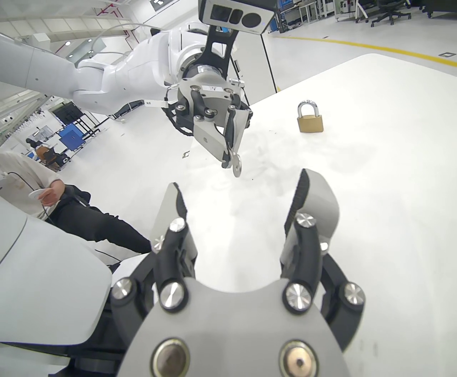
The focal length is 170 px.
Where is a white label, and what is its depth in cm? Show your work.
Position in the image: (204, 86)
Opposite edges: (202, 87), (223, 89)
Span in the image = sqrt((223 - 202)^2 + (89 - 87)^2) = 21 px
Real span ≈ 2.6 cm
Distance from the camera = focal length * real span / span in the image = 170 * 2.6 / 21 = 21.0 cm
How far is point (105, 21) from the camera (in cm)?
485.3
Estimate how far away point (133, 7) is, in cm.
496.9
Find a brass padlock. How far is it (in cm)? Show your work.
Position in the image: (308, 123)
Opposite edges: (298, 117), (320, 115)
Span in the image = sqrt((320 - 298)^2 + (117 - 115)^2) = 22 px
Real span ≈ 4.1 cm
Distance from the camera = focal length * real span / span in the image = 170 * 4.1 / 22 = 31.7 cm
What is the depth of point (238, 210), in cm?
28.1
